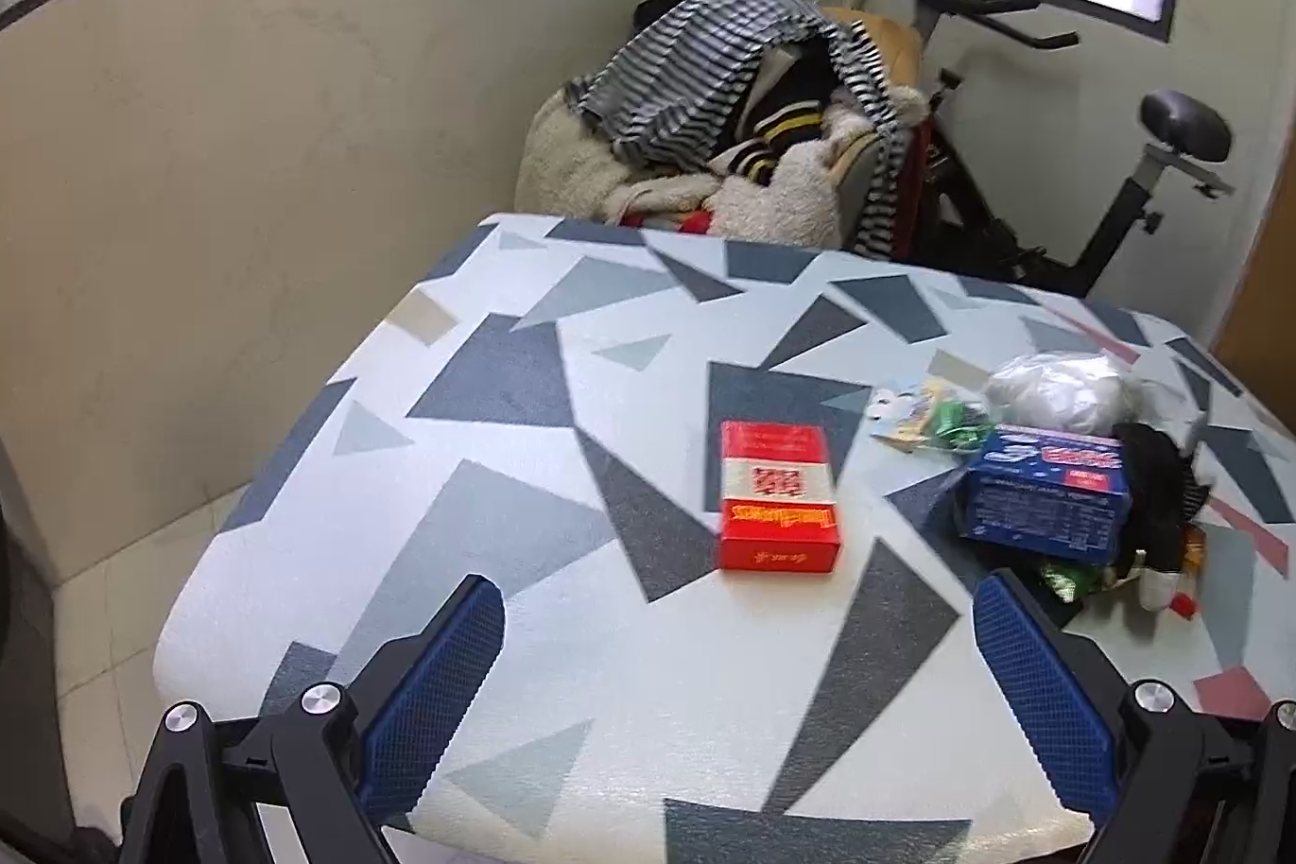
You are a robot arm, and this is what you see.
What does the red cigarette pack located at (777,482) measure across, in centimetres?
5.5 cm
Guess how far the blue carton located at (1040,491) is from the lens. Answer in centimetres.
25.2 cm
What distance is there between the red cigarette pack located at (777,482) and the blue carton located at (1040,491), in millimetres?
132 mm
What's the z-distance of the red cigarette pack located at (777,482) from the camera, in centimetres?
28.8 cm
